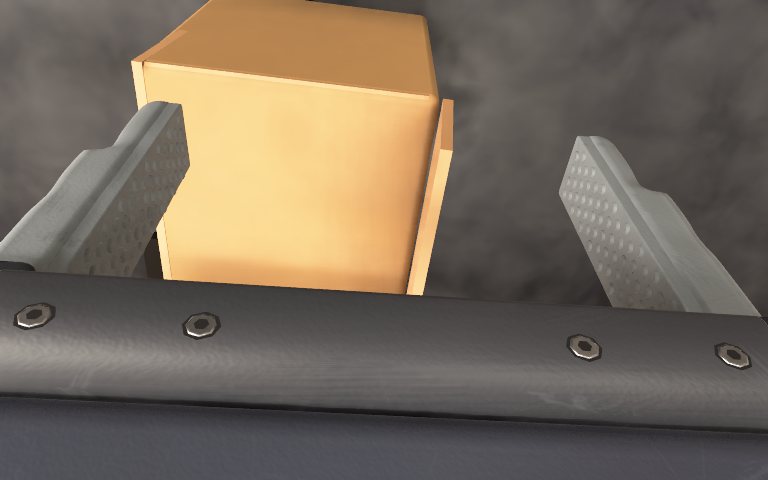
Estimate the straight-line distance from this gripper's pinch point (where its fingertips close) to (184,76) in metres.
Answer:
0.099

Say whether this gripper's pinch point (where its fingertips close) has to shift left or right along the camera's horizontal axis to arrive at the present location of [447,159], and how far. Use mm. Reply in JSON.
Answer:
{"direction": "right", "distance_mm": 22}

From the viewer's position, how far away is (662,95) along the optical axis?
1.139ft

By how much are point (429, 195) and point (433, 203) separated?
0.011 meters

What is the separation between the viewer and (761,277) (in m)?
0.430

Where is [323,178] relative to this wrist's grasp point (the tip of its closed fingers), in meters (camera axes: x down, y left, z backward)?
(0.000, 0.025, -0.077)

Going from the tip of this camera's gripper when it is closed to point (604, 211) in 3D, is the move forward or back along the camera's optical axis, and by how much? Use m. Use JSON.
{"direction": "back", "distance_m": 0.023}

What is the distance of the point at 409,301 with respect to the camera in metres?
0.078

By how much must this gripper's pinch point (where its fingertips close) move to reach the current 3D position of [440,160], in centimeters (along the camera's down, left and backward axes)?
(0.0, -2.0, -2.0)

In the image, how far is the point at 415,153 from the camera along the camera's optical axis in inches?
9.08

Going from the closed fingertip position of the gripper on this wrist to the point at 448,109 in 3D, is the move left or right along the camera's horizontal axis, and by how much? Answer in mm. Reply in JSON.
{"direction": "right", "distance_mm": 25}

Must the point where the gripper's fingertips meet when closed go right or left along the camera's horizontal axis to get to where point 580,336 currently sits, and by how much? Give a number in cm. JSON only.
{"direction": "right", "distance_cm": 2.8}

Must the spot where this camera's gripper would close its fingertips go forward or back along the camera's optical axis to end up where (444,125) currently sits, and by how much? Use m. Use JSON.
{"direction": "forward", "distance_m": 0.034}

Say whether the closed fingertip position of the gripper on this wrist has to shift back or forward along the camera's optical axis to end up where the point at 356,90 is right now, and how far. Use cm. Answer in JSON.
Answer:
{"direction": "forward", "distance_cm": 5.4}

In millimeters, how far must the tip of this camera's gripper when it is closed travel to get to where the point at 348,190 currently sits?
81

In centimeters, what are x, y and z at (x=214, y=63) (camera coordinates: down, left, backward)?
(-7.0, 6.7, -21.8)

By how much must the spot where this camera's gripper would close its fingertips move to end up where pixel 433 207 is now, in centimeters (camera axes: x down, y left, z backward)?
(1.5, -1.8, -3.1)

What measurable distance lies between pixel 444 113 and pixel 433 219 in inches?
1.60

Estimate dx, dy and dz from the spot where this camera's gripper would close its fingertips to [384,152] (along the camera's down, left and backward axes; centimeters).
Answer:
(-1.0, -0.1, -6.9)

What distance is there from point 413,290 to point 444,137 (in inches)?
2.43
